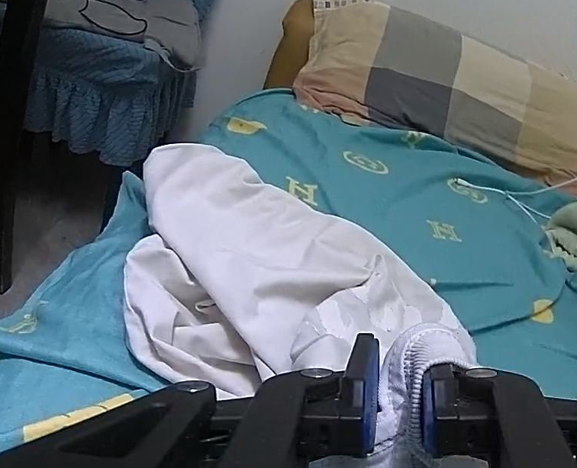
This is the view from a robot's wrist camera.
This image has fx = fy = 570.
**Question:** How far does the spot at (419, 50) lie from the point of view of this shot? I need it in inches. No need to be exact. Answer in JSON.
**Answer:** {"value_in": 44}

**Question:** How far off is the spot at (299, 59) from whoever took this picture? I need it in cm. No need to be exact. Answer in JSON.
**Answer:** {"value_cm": 121}

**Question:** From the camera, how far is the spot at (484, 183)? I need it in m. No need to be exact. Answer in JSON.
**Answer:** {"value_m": 0.97}

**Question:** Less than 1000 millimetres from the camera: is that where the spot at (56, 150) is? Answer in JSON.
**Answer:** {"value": false}

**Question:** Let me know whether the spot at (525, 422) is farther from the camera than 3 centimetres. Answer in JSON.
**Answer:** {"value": true}

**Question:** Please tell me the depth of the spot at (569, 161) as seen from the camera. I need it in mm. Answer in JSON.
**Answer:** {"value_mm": 1112}

